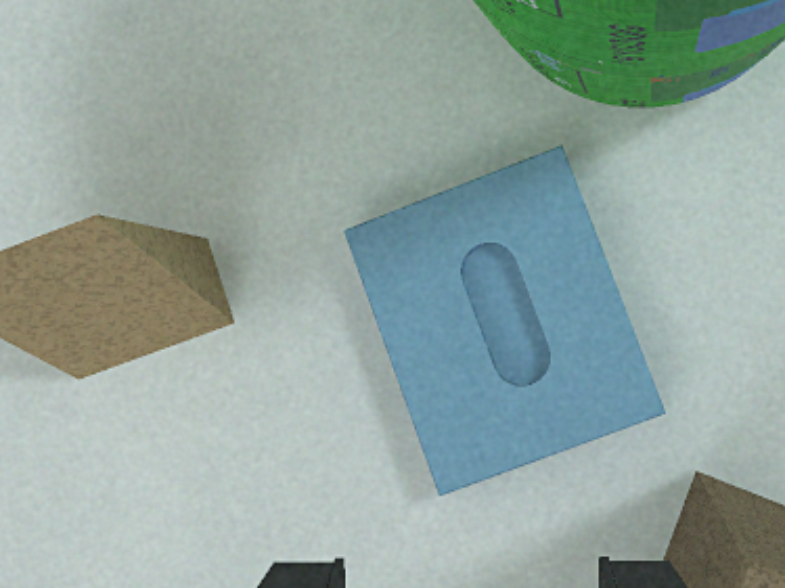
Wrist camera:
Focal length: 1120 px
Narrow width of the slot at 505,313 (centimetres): 1.3
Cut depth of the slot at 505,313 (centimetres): 0.5
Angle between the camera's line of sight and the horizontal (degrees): 78
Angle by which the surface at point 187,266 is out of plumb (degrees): 0
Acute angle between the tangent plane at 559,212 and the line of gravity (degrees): 90
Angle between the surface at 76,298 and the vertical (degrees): 21
